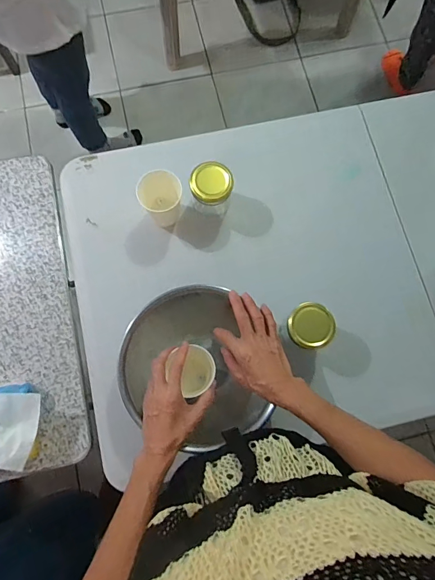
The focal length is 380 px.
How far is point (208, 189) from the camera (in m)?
0.622
